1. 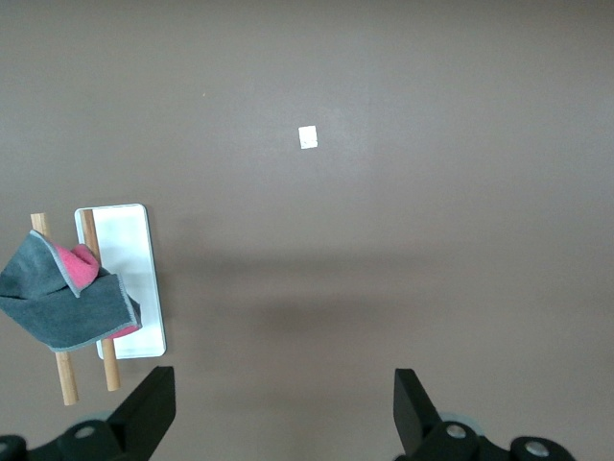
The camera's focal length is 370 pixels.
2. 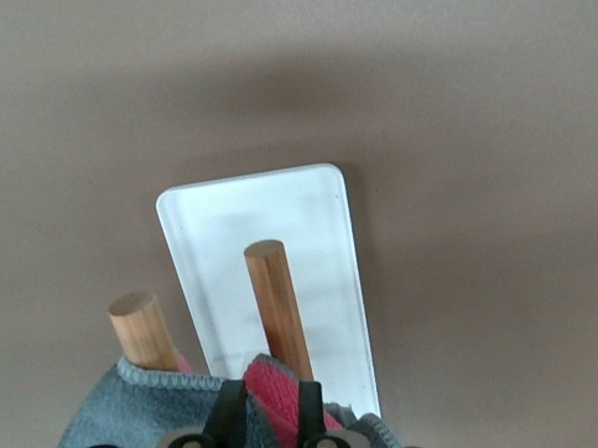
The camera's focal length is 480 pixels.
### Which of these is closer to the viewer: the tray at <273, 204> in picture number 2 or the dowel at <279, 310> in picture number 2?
dowel

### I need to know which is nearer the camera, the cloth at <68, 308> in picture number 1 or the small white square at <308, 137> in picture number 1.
cloth

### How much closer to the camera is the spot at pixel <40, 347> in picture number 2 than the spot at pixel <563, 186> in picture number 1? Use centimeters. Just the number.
21.8

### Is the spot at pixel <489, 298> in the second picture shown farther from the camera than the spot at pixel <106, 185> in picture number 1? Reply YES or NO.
NO

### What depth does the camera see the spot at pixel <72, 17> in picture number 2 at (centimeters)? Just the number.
23.9

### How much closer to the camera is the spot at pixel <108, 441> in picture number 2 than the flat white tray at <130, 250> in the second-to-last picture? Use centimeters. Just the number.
40.2

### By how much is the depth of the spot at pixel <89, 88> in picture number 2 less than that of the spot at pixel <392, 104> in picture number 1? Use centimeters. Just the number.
27.8

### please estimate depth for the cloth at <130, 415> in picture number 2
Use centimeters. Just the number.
15.6

